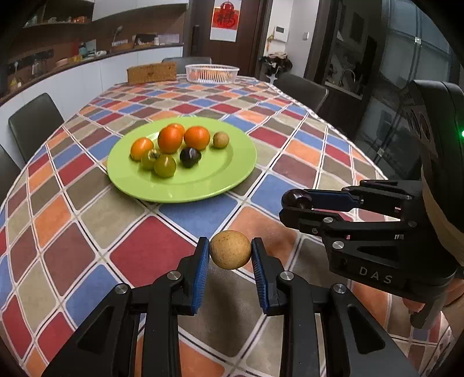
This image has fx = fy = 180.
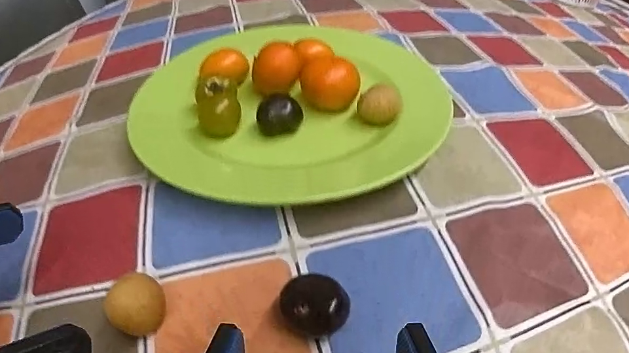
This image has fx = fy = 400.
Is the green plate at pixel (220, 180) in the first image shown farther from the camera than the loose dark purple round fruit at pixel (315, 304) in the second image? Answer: yes
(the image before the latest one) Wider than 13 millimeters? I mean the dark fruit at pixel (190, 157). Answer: yes
